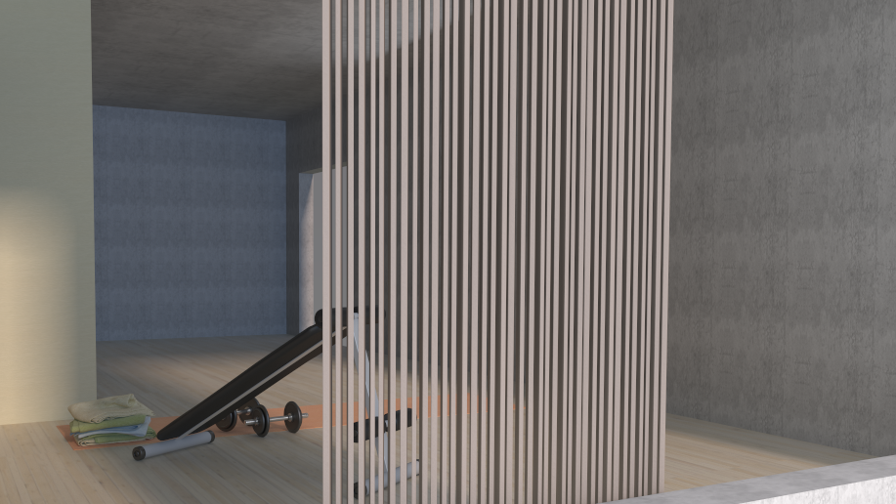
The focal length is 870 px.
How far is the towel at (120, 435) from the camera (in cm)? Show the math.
Edges: (76, 440), (156, 432)
Physical size ~ 43.1 cm
Apparent size = sqrt((156 - 76)**2 + (440 - 432)**2) = 80 px
Depth = focal length * physical size / apparent size = 870 * 43.1 / 80 = 468.7 cm
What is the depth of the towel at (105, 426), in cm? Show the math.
Edges: (70, 427), (147, 422)
Physical size ~ 41.2 cm
Apparent size = sqrt((147 - 70)**2 + (427 - 422)**2) = 77 px
Depth = focal length * physical size / apparent size = 870 * 41.2 / 77 = 465.5 cm
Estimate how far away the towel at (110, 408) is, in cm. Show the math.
Edges: (70, 414), (144, 405)
Physical size ~ 39.6 cm
Apparent size = sqrt((144 - 70)**2 + (414 - 405)**2) = 75 px
Depth = focal length * physical size / apparent size = 870 * 39.6 / 75 = 459.4 cm
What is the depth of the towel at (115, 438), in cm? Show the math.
Edges: (76, 442), (155, 433)
Physical size ~ 42.1 cm
Apparent size = sqrt((155 - 76)**2 + (442 - 433)**2) = 80 px
Depth = focal length * physical size / apparent size = 870 * 42.1 / 80 = 457.8 cm
